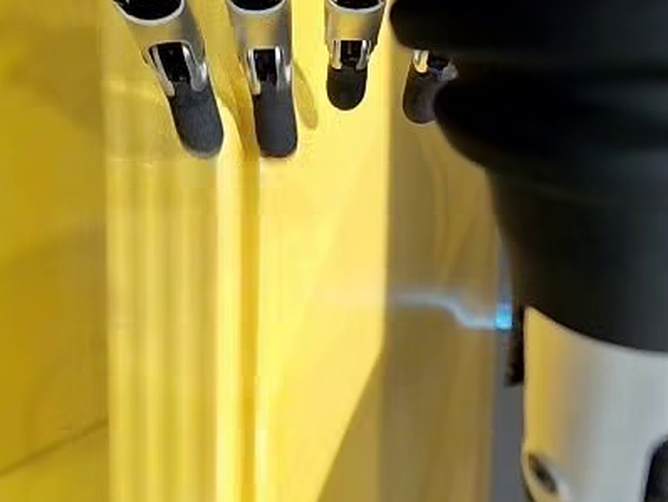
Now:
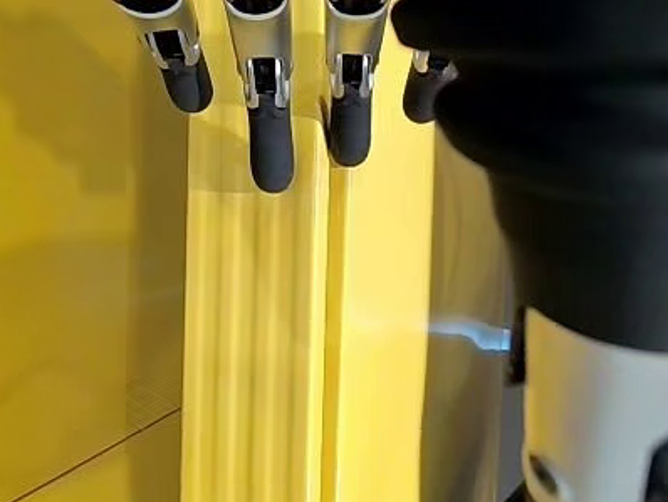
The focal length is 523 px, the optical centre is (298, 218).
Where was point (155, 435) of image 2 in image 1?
hidden
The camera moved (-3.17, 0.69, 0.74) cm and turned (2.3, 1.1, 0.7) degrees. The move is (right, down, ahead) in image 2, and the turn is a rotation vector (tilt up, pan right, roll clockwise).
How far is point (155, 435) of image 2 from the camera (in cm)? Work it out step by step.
Same point in image 1: hidden, so can't triangulate
Estimated depth ~ 52.4 cm
